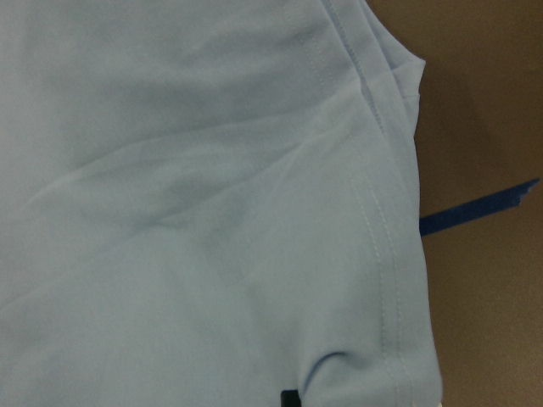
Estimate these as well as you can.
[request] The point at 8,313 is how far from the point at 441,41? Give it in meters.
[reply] About 0.316 m
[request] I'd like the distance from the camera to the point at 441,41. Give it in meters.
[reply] About 0.205 m
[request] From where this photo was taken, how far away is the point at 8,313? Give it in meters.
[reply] About 0.264 m
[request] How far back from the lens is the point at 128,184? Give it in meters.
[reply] About 0.244 m
